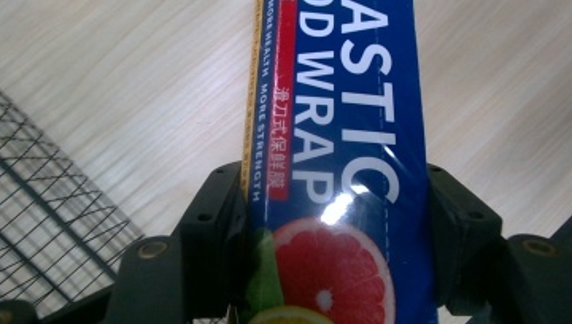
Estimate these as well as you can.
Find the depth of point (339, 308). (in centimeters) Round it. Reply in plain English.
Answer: Point (339, 308) has a depth from the camera of 7 centimeters.
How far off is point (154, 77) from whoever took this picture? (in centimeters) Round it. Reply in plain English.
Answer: The distance from the camera to point (154, 77) is 27 centimeters.
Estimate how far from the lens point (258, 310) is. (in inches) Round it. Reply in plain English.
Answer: The depth of point (258, 310) is 3 inches.
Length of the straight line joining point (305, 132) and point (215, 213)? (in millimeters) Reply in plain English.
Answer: In the real scene, point (305, 132) and point (215, 213) are separated by 26 millimeters, point to point.
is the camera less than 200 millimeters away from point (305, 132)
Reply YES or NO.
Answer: YES
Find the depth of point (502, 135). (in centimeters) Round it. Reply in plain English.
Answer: The z-distance from the camera to point (502, 135) is 30 centimeters.
